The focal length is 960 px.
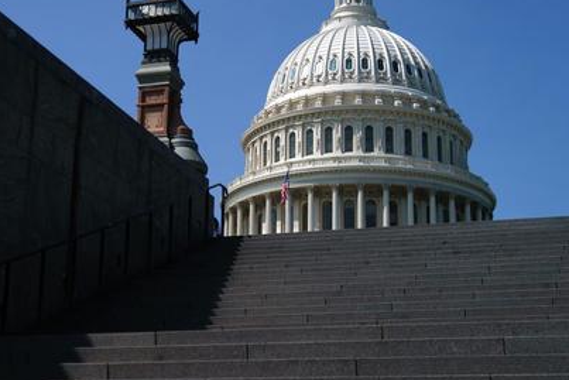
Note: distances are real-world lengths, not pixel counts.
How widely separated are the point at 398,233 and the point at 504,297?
5.11 meters

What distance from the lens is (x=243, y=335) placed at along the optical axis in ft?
28.9

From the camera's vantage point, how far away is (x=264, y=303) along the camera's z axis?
12221 millimetres

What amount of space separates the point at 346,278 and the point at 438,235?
339cm

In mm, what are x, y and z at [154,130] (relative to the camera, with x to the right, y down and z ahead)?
(-4559, -2081, 33644)

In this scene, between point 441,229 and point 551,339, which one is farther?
point 441,229

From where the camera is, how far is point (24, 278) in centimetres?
1258

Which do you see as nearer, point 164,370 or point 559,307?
point 164,370

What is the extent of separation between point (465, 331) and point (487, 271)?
189 inches

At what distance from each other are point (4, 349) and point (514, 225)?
407 inches

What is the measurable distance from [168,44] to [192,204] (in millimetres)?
17508

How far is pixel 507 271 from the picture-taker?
1318 centimetres

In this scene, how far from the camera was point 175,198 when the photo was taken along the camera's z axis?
1819cm

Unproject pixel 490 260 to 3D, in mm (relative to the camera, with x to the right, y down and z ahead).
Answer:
(2955, 1013, 14013)

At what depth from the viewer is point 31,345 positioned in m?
8.76

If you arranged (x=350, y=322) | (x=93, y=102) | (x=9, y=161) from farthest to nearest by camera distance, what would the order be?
(x=93, y=102) > (x=9, y=161) > (x=350, y=322)

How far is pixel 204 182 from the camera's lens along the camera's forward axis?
19896 mm

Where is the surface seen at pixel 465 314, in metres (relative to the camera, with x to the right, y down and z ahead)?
(1.99, 1.37, 10.76)

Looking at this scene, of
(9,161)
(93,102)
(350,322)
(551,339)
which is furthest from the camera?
(93,102)

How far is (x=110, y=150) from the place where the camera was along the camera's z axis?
605 inches

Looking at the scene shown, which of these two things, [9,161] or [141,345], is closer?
[141,345]

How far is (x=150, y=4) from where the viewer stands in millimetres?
35883

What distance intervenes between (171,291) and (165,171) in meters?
4.49
